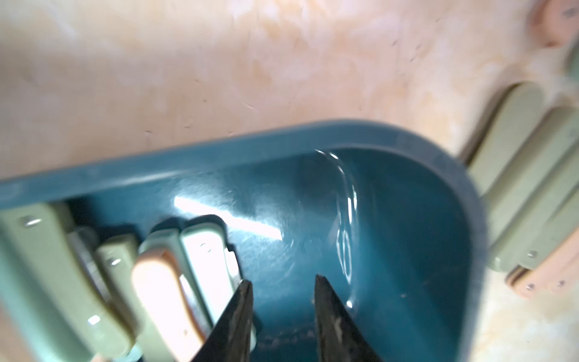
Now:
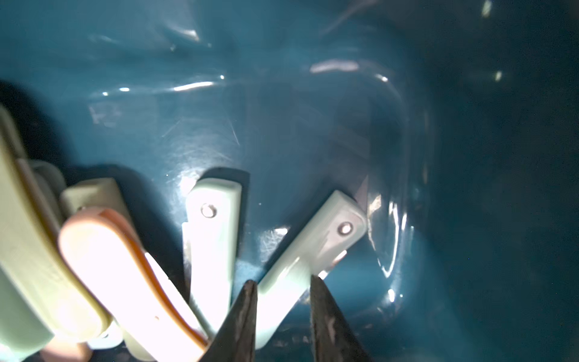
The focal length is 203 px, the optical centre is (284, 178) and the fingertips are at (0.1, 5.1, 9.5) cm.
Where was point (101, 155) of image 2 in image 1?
[124, 216]
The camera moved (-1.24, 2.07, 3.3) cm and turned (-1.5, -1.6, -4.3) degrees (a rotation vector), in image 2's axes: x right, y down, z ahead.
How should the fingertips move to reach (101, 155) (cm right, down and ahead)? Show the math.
Match in image 1: (124, 216)
Lens distortion: small, but non-square pixels can throw off triangulation
Estimated depth ≈ 8.5 cm
Right of the camera = (x − centre x) × depth / focal length = (101 − 284) × 8.5 / 203 = -7.7 cm
Down from the camera = (y − centre y) × depth / focal length = (155 − 178) × 8.5 / 203 = -1.0 cm
Offset = (right, down, depth) − fingertips = (-7.7, -1.0, 8.5) − (0.1, 5.1, 9.5) = (-7.8, -6.1, -1.0) cm
Between the fingers? no
